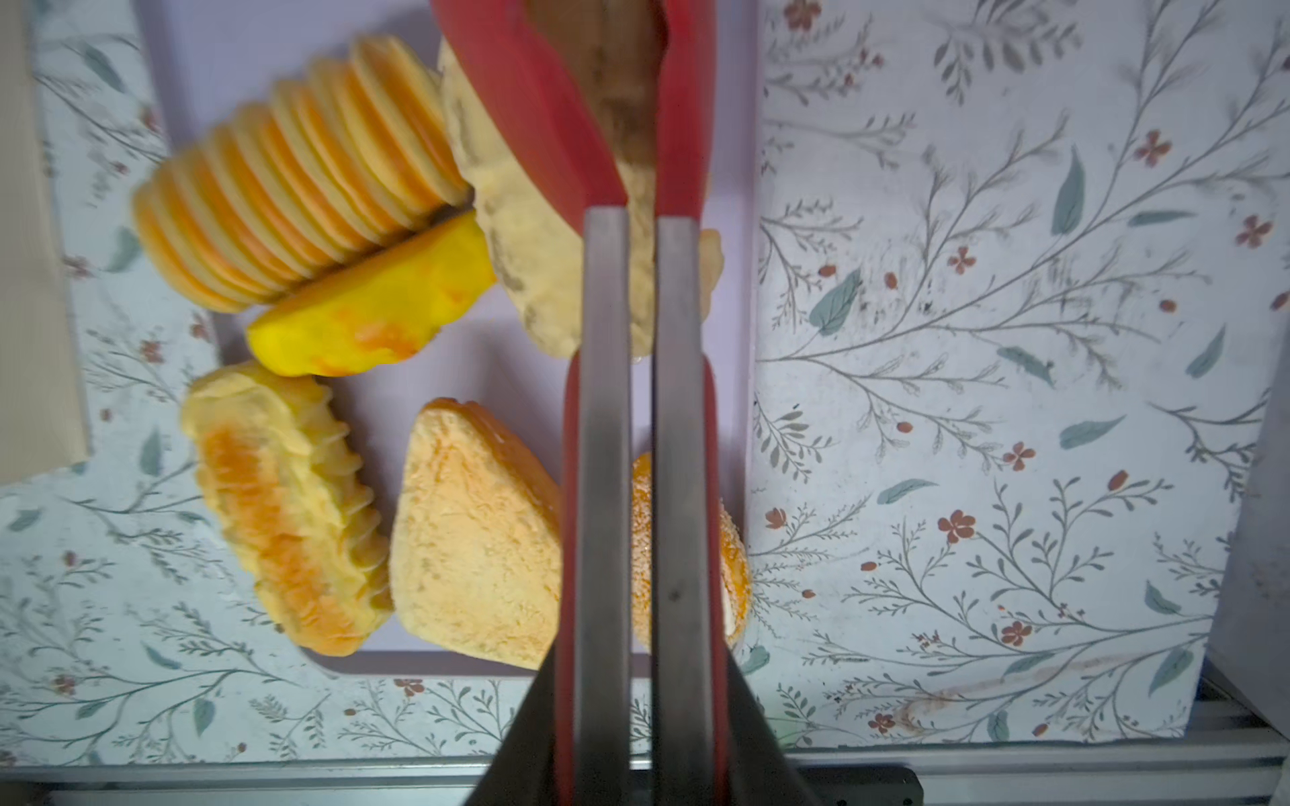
Work out how long the yellow-orange fake bread at pixel x=289, y=499 is. Tell me briefly.
144 mm.
